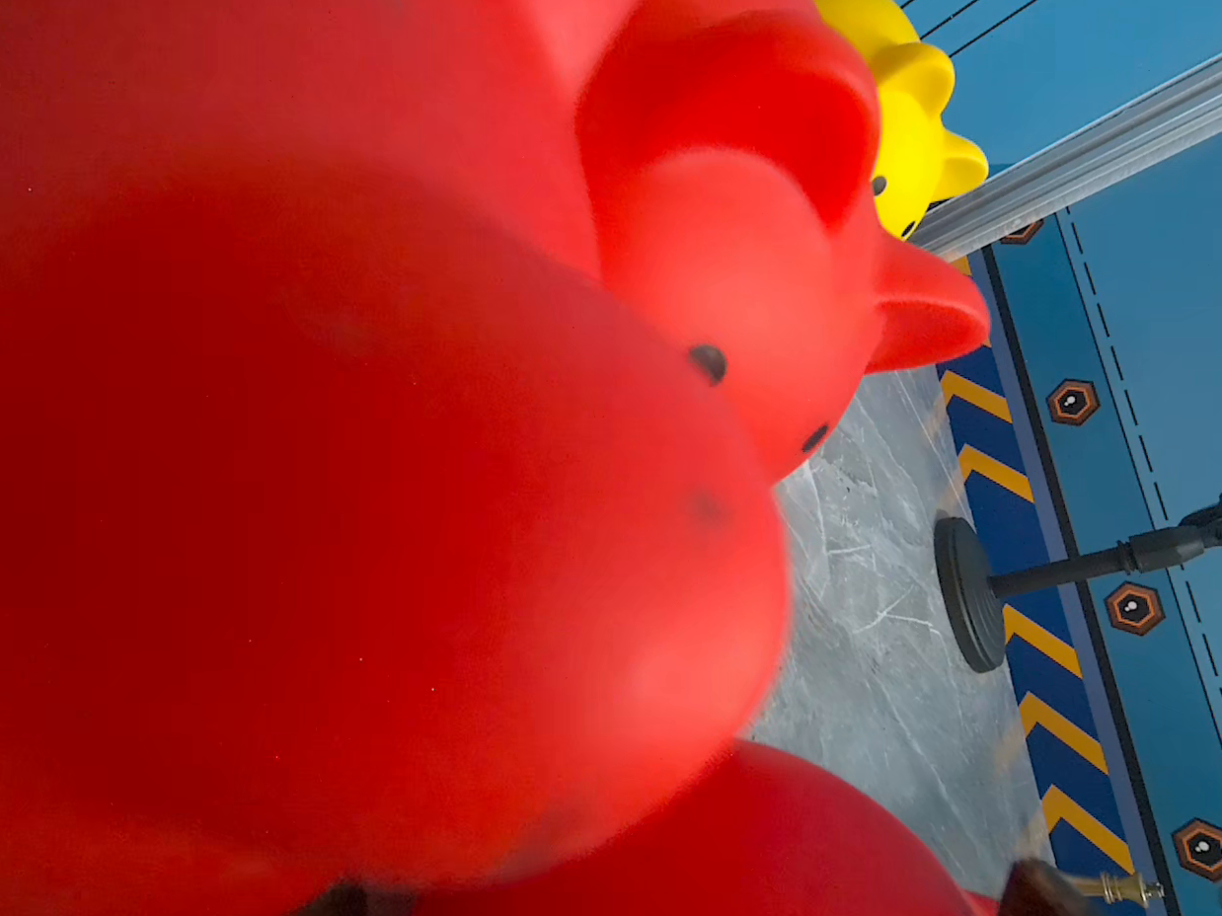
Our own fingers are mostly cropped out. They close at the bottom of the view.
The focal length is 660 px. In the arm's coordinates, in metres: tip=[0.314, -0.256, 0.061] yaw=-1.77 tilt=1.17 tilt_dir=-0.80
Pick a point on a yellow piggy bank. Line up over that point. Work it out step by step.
Yellow piggy bank: at (935, 164)
Going straight down, the gripper lands at: (687, 902)
Error right in the picture ~ 0.132 m
Error up in the picture ~ 0.241 m
Picture right, in the arm's axes = (cos(yaw), sin(yaw)) = (cos(-1.77), sin(-1.77)) = (-0.198, -0.980)
Picture up, in the arm's axes = (-sin(yaw), cos(yaw)) = (0.980, -0.198)
Move = error right * picture right + error up * picture up = 0.132 * (-0.198, -0.980) + 0.241 * (0.980, -0.198) = (0.210, -0.177) m
Goal = tip + move = (0.314, -0.256) + (0.210, -0.177) = (0.524, -0.433) m
Length of the move = sqrt(0.210**2 + (-0.177)**2) = 0.275 m
Lined up before moving (within 0.02 m)? 0.275 >= 0.02, so no
